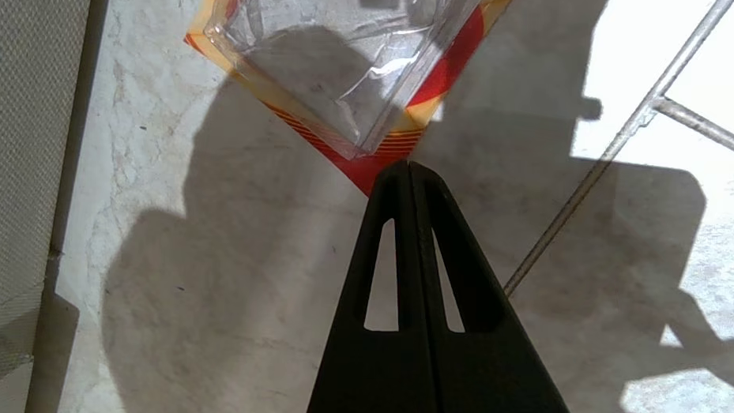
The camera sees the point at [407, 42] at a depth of 12.3 centimeters.
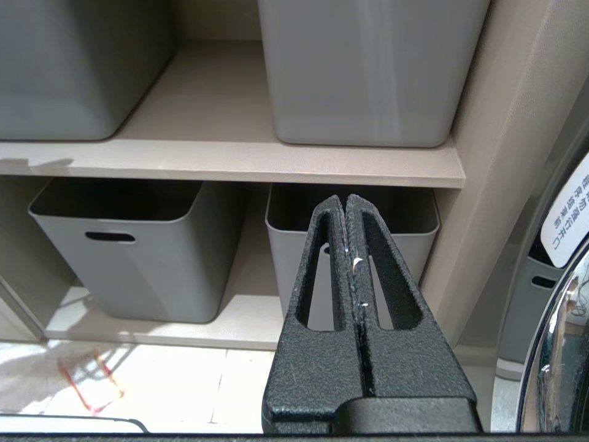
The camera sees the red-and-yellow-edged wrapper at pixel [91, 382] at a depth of 74.4 centimeters.
